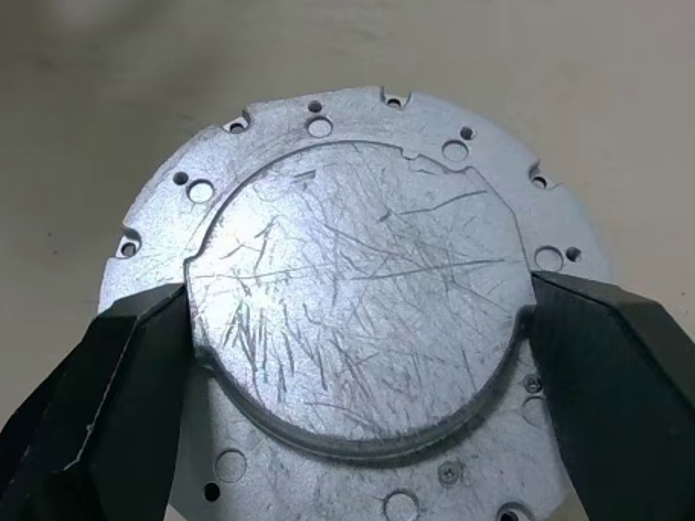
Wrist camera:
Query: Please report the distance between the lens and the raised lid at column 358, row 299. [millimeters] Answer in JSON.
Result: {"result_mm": 98}
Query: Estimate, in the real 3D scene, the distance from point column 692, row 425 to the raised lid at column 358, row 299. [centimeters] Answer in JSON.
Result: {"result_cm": 4.7}
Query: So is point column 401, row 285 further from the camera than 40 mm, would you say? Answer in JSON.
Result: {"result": true}
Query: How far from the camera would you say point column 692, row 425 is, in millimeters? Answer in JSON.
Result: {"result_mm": 67}
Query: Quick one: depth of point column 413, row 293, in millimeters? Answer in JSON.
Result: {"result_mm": 99}
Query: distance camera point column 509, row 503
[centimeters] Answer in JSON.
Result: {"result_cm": 9.0}
